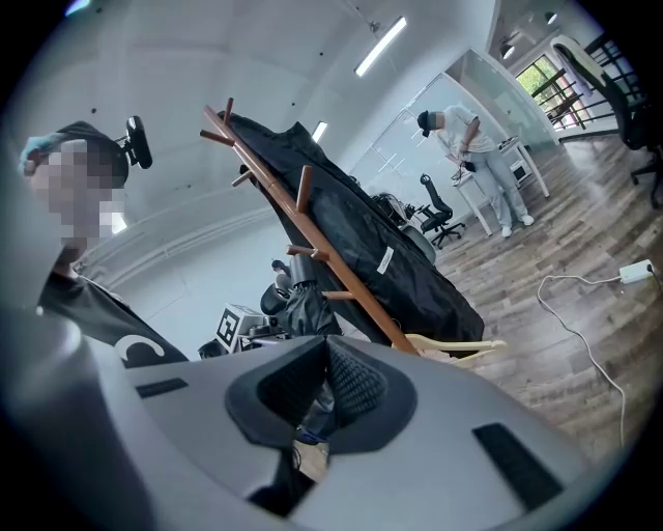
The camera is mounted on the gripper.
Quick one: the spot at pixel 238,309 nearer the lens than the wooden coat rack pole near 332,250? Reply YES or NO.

YES

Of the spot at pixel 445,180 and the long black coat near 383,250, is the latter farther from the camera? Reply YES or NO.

NO

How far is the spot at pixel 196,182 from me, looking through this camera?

228.2 cm

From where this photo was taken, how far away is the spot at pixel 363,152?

319.5 cm

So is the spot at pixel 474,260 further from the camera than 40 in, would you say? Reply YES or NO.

YES

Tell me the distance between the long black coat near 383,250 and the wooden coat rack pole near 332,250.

10.1 cm

